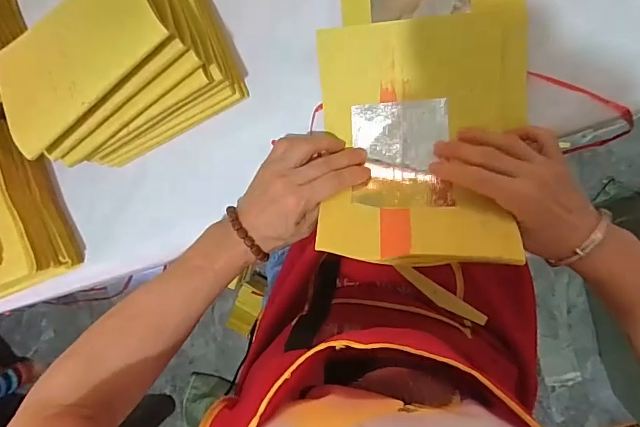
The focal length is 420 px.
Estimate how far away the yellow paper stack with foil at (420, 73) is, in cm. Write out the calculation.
Opposite edges: (420, 18), (420, 264)
Real size ≈ 20.4 cm
Size in pixels = 264 - 18 = 246 px
Distance = focal length * real size / size in pixels = 420 * 20.4 / 246 = 34.8 cm
